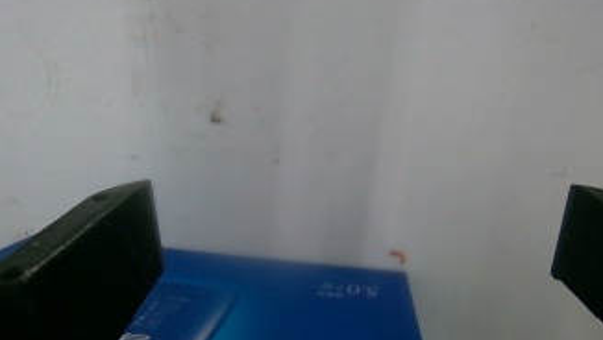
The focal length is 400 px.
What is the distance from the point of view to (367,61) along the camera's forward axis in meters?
0.218

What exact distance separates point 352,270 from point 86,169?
17.7cm

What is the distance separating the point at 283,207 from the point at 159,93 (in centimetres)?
9.9

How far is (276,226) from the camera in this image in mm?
247

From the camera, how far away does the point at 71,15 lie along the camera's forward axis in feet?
0.764

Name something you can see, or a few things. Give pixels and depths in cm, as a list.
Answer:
- box (293, 339): 17.8 cm

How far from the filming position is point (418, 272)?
0.244 meters

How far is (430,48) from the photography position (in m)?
0.213

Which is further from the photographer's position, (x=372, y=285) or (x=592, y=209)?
(x=372, y=285)

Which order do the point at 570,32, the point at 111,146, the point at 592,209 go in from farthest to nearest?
the point at 111,146
the point at 570,32
the point at 592,209

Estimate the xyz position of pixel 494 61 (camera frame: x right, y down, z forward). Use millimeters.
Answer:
(103, -57, 210)

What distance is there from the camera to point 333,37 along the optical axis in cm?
21.8

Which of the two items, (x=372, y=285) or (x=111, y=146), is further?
(x=111, y=146)

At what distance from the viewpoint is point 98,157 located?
25.2cm

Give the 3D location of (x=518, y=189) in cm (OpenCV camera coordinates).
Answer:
(12.5, 1.1, 22.5)

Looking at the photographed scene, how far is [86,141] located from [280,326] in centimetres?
16.5

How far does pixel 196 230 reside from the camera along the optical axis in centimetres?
25.5

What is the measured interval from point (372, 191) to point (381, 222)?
21mm
